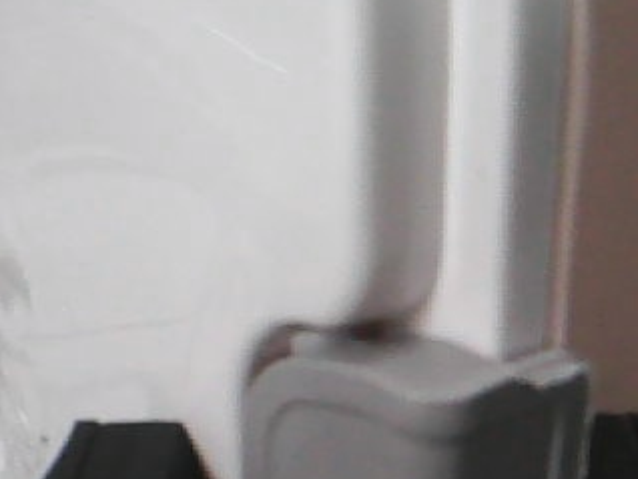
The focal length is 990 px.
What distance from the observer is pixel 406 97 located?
0.089 m

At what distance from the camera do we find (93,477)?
98 millimetres

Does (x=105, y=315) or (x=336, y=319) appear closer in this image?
(x=336, y=319)

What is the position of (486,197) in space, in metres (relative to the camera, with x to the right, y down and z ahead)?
(0.015, -0.004, 0.090)

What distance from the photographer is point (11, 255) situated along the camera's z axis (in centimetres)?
15.8

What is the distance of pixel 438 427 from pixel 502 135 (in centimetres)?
2.7

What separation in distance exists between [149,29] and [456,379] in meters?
0.054

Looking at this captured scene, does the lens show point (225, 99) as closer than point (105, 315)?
Yes

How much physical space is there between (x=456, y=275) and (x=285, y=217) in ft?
0.060

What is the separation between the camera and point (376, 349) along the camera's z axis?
94 millimetres

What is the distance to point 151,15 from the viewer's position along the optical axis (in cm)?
11.0

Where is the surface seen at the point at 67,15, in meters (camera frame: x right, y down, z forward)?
(-0.029, -0.026, 0.115)

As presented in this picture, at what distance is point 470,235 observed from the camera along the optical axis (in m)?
0.091

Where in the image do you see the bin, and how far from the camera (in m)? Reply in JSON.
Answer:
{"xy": [151, 67], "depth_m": 0.114}

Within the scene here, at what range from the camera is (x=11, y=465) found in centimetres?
20.6

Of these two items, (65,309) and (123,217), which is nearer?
(123,217)

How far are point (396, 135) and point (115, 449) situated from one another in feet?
0.142

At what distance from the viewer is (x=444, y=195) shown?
0.303 feet
